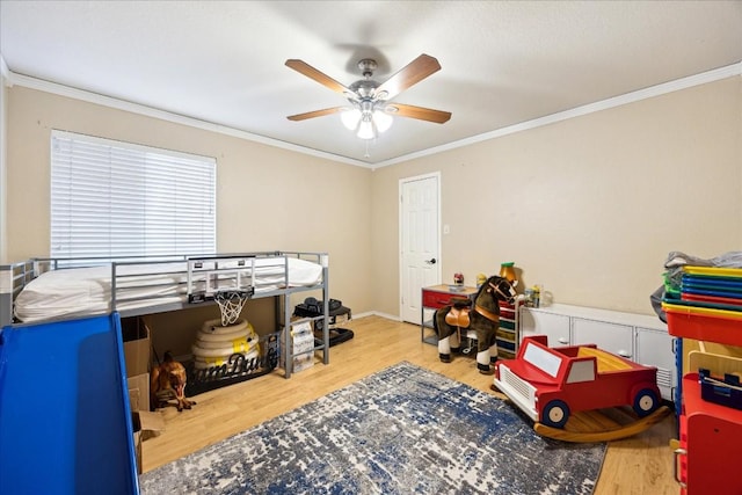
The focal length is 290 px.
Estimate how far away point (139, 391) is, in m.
2.025
